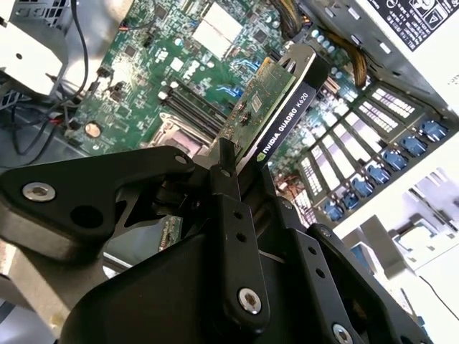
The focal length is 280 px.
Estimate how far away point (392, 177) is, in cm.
26.9
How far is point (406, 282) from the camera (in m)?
0.363
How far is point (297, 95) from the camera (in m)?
0.124
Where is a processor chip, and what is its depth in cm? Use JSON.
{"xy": [219, 29], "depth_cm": 32.3}
